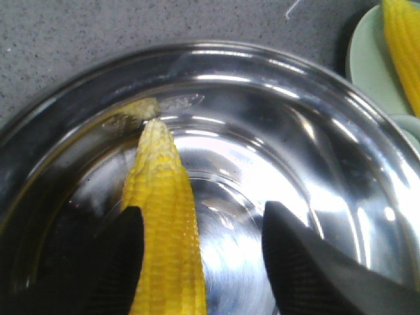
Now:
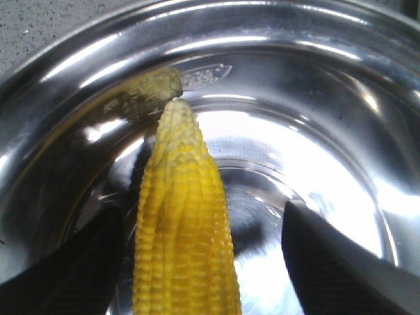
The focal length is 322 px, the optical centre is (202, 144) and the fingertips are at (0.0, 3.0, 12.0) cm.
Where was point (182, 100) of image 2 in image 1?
[160, 120]
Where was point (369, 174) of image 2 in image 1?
[305, 184]
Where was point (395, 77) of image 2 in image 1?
[323, 112]
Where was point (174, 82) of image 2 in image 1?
[157, 106]
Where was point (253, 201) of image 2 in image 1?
[213, 206]
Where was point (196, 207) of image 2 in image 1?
[172, 207]
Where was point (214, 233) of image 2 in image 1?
[186, 229]
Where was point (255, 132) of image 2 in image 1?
[217, 149]
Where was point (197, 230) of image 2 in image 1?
[173, 226]
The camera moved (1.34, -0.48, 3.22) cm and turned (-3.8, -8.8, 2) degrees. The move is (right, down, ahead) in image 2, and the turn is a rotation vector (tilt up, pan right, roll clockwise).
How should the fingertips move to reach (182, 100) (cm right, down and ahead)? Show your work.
Match in image 1: (160, 120)
Lens distortion: small
Corrected for the turn = (160, 120) rotated by (3.8, 8.8, -2) degrees = (208, 99)
Shift in x = 208 - 182 = 26 px
Pixels from centre = 208 - 202 = 6 px
Depth = (focal length * move right - pixels from centre * move ahead) / shift = (322 * 1.34 - 6 * 3.22) / 26 = (431.48 - 19.32) / 26 = 412.16 / 26 = 15.9 cm
Right of the camera = (x - centre x) * depth / focal length = (182 - 202) * 15.9 / 322 = -1.0 cm
Down from the camera = (y - centre y) * depth / focal length = (100 - 144) * 15.9 / 322 = -2.2 cm
Offset = (right, down, depth) - fingertips = (-1.0, -2.2, 15.9) - (0.0, 3.0, 12.0) = (-1.0, -5.2, 3.9) cm
Between the fingers? no
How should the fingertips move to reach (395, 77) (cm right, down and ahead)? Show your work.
Match in image 1: (323, 112)
Lens distortion: small
Corrected for the turn = (323, 112) rotated by (3.8, 8.8, -2) degrees = (383, 82)
Shift in x = 383 - 395 = -12 px
Pixels from centre = 383 - 202 = 181 px
Depth = (focal length * move right - pixels from centre * move ahead) / shift = (322 * 1.34 - 181 * 3.22) / (-12) = (431.48 - 582.82) / (-12) = -151.34 / (-12) = 12.6 cm
Right of the camera = (x - centre x) * depth / focal length = (395 - 202) * 12.6 / 322 = 7.6 cm
Down from the camera = (y - centre y) * depth / focal length = (77 - 144) * 12.6 / 322 = -2.6 cm
Offset = (right, down, depth) - fingertips = (7.6, -2.6, 12.6) - (0.0, 3.0, 12.0) = (7.6, -5.6, 0.6) cm
Between the fingers? no
